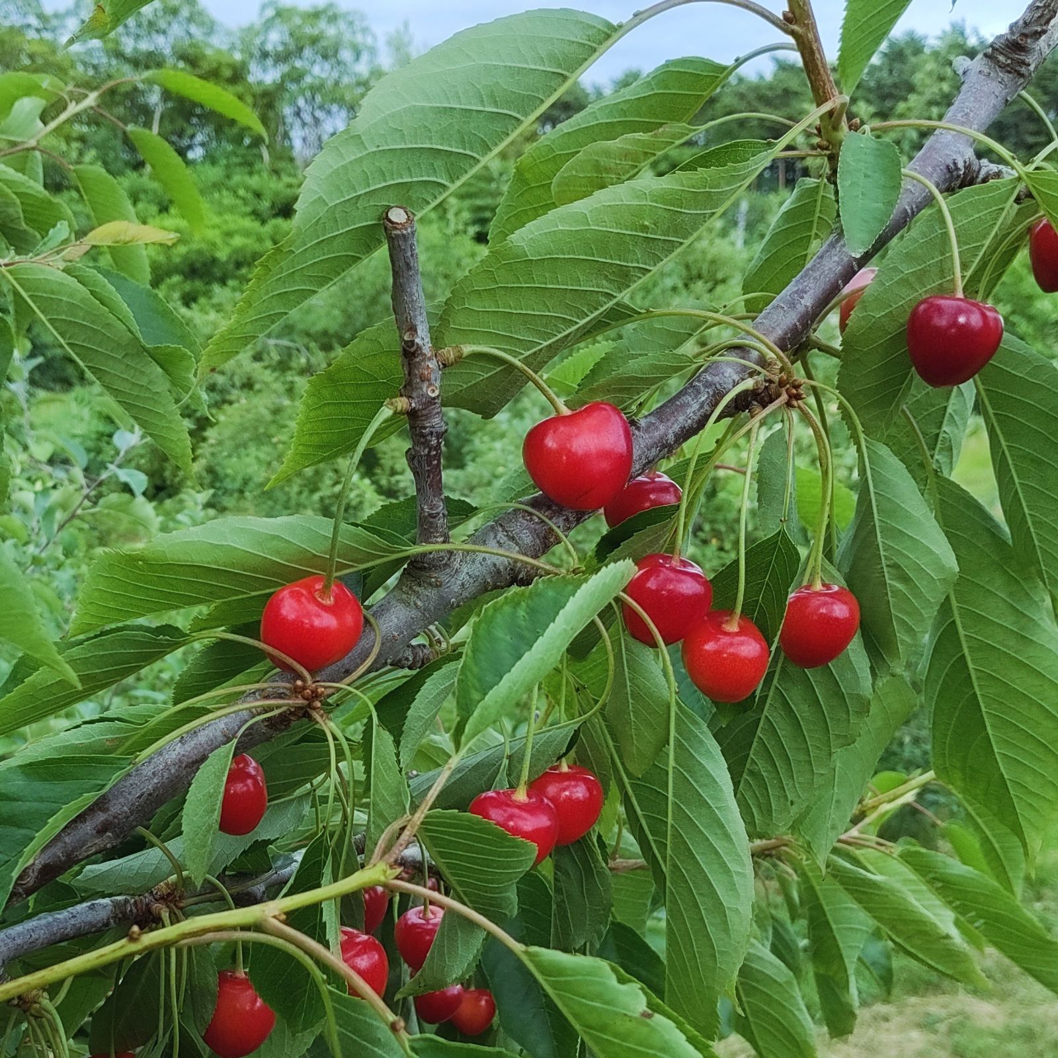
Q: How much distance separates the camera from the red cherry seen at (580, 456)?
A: Estimated at 0.32 m.
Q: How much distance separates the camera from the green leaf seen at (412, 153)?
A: Roughly 0.32 m from the viewpoint.
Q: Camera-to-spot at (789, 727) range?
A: Roughly 0.38 m from the viewpoint.
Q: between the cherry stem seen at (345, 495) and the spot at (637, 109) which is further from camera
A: The spot at (637, 109).
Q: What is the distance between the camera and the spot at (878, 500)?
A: 0.37 m or so.
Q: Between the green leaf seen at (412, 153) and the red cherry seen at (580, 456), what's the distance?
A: The distance is about 0.07 m.
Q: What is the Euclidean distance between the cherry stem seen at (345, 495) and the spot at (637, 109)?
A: Somewhere around 0.14 m.
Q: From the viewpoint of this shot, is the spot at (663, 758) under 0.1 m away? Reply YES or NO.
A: NO.
